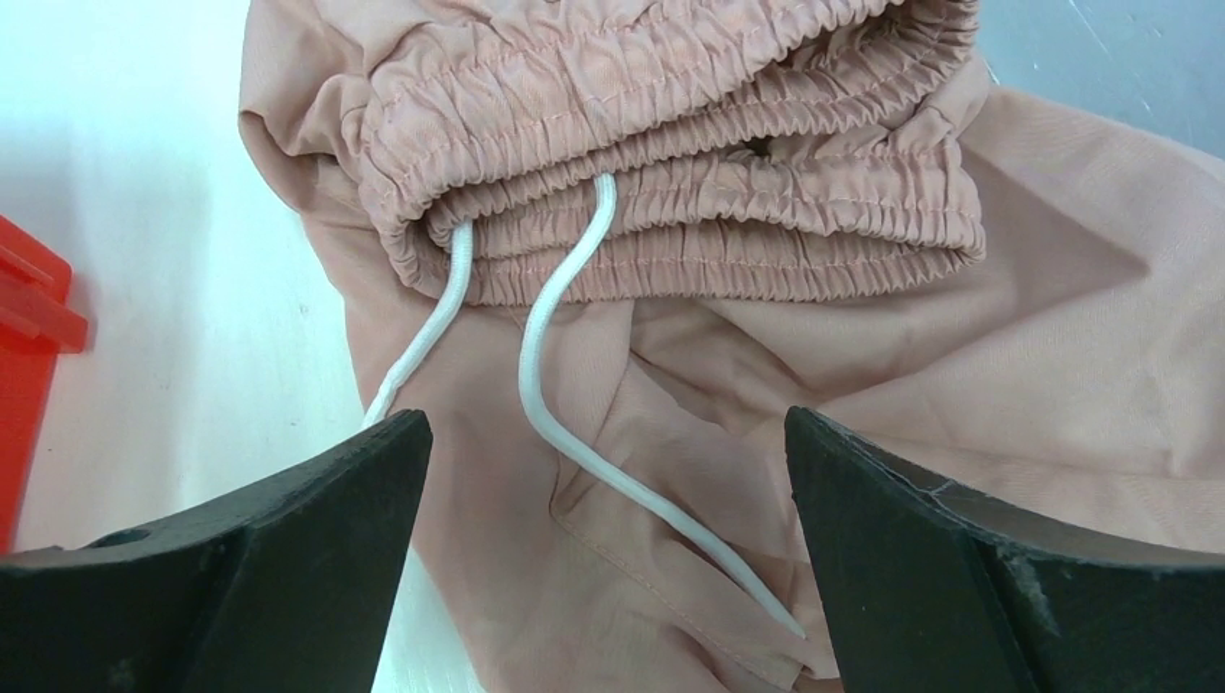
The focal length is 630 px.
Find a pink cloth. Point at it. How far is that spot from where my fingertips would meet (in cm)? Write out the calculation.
Where the fingertips would meet: at (602, 419), depth: about 15.0 cm
Pink cloth: at (962, 237), depth: about 15.9 cm
Ahead = object depth - fingertip depth = 15.9 - 15.0 = 0.9 cm
Right of the fingertips: about 9.2 cm
Down from the fingertips: about -4.5 cm
Total distance = sqrt(ahead^2 + right^2 + down^2) = sqrt(0.9^2 + 9.2^2 + (-4.5)^2) = 10.3 cm
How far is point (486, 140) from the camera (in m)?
0.14
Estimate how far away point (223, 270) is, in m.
0.20
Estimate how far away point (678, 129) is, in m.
0.15
